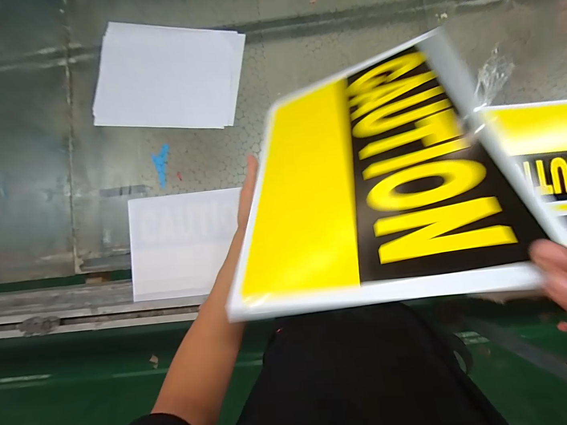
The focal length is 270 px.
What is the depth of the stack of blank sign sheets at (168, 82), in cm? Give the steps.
Endpoints: (98, 75), (240, 75)
Actual span ~ 37.6 cm
Apparent span = 240 - 98 = 142 px
Distance from the camera = focal length * actual span / apparent span = 270 * 37.6 / 142 = 71.5 cm
